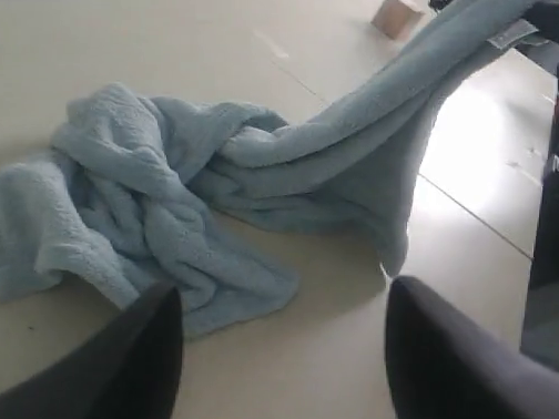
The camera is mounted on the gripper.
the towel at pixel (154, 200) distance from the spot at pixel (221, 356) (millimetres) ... 132
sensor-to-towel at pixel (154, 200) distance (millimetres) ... 436
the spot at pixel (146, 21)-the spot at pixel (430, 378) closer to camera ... spot at pixel (430, 378)
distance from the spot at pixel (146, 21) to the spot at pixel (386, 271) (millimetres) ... 448
